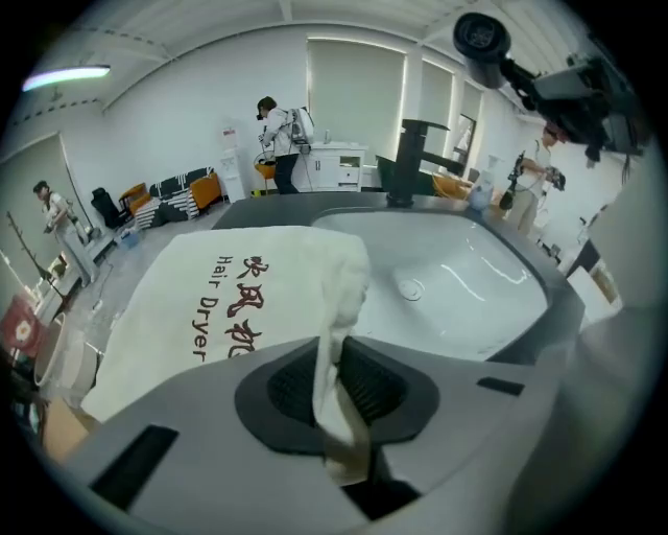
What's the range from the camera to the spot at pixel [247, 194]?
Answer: About 2252mm.
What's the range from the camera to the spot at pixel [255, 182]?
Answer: About 2278mm.
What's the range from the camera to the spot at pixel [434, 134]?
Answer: About 2101mm.
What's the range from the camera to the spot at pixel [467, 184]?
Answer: About 2040mm.
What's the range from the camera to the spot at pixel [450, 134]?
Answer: About 2026mm.
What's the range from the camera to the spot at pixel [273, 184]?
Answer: About 2364mm.
